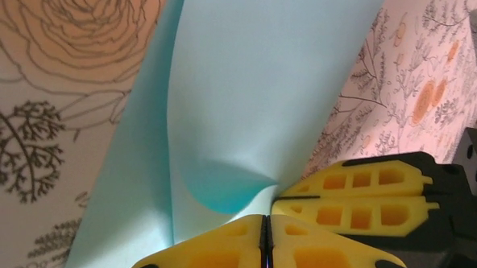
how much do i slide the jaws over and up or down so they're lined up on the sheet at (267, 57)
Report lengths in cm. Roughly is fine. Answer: right 0, up 4
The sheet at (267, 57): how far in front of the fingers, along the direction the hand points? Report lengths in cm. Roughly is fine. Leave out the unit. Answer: 3
